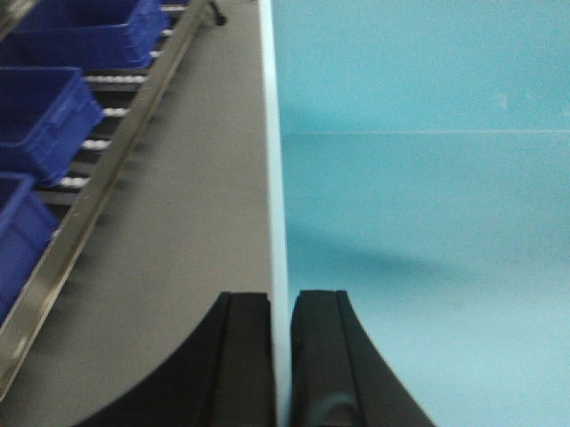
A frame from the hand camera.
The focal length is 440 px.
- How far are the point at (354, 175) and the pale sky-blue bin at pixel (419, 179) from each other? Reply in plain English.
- About 3.3 cm.
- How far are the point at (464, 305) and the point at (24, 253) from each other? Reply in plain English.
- About 109.0 cm.
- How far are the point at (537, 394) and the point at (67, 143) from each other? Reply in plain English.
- About 131.1 cm.
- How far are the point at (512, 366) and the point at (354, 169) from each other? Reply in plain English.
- About 11.6 cm.
